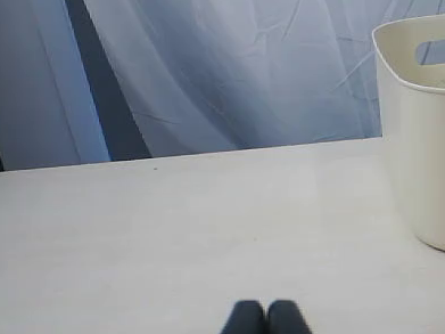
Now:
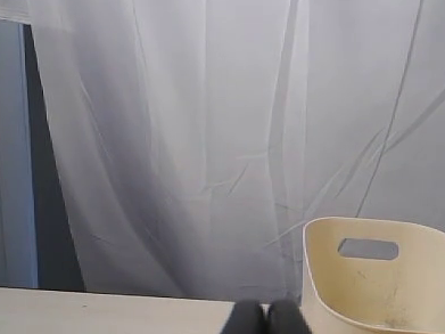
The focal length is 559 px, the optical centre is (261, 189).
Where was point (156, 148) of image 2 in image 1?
[198, 2]
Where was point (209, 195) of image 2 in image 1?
[264, 44]
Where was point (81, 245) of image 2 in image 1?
[146, 131]
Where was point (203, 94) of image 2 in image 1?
out of view
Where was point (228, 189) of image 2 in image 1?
[283, 32]
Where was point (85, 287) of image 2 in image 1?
hidden
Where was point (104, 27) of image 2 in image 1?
out of view
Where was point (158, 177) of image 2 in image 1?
[207, 35]
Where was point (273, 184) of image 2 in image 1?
[332, 14]
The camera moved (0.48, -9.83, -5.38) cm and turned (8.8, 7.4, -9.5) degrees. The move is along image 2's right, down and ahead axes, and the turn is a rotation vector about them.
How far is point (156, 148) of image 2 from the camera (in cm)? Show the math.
Match in image 1: (198, 2)
Lens distortion: small
Without the rotation = (198, 2) rotated by (-8.8, -7.4, 9.5) degrees = (152, 77)
Shift in y = 77 - 148 = -71 px
Pixels from centre = 77 - 189 = -112 px
Depth = (focal length × move down - pixels from centre × move ahead) / shift = (559 × (-9.83) - (-112) × (-5.38)) / (-71) = (-5494.97 - 602.56) / (-71) = -6097.53 / (-71) = 85.9 cm
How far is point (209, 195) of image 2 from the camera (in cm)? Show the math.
Match in image 1: (264, 44)
Lens distortion: small
Without the rotation = (264, 44) rotated by (-8.8, -7.4, 9.5) degrees = (209, 129)
Shift in y = 129 - 195 = -66 px
Pixels from centre = 129 - 189 = -60 px
Depth = (focal length × move down - pixels from centre × move ahead) / shift = (559 × (-9.83) - (-60) × (-5.38)) / (-66) = (-5494.97 - 322.8) / (-66) = -5817.77 / (-66) = 88.1 cm
